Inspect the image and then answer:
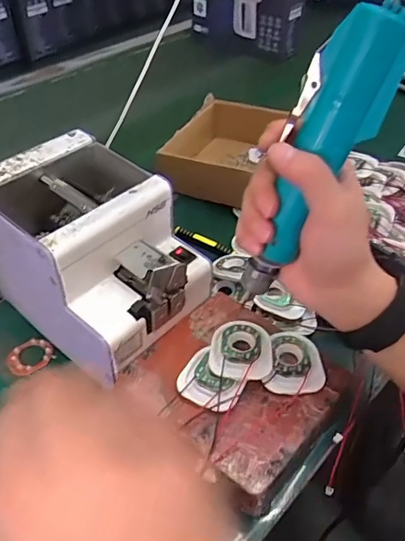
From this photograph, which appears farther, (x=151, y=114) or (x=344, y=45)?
(x=151, y=114)

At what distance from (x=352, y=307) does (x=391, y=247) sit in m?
0.226

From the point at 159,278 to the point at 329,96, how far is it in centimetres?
18.5

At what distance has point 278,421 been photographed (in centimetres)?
35.8

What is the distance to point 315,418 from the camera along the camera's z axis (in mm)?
360

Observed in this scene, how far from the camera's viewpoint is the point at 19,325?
46.8 centimetres

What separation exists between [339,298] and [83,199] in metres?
0.236

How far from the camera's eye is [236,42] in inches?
39.98

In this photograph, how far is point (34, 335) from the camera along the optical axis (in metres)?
0.460

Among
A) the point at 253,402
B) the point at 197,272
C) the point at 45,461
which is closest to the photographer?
the point at 45,461

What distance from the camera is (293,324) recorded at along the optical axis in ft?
1.537

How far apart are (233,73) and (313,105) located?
72.2cm

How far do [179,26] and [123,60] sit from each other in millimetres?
200

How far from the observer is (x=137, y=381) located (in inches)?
15.04

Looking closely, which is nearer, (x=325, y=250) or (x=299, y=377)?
(x=325, y=250)

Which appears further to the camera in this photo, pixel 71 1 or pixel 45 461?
pixel 71 1

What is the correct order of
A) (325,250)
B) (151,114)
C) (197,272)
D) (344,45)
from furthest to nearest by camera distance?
(151,114), (197,272), (325,250), (344,45)

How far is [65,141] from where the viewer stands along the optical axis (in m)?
0.440

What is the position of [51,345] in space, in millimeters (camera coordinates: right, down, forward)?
(-141, 70, 453)

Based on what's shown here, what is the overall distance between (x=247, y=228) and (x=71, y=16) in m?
0.839

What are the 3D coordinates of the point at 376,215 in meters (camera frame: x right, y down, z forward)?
(0.197, -0.062, 0.550)

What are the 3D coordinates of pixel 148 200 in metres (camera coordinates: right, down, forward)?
(-0.044, -0.057, 0.395)

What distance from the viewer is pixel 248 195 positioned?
1.036 ft
